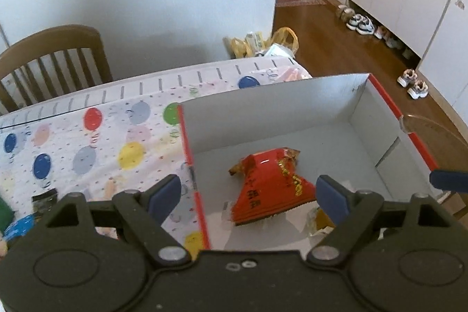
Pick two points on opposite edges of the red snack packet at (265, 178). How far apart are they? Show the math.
Actual size ~ 7.7 cm
Edge pixels: (257, 152), (276, 214)
Size in the image = sqrt((276 - 257)**2 + (214 - 152)**2) = 65 px
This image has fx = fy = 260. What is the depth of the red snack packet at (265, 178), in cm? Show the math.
Depth = focal length * actual size / size in the image = 260 * 7.7 / 65 = 30.8 cm
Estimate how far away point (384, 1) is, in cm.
178.0
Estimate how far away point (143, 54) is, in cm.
111.8
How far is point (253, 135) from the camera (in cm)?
38.3
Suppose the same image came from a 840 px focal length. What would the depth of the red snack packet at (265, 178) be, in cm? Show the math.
Depth = focal length * actual size / size in the image = 840 * 7.7 / 65 = 99.5 cm
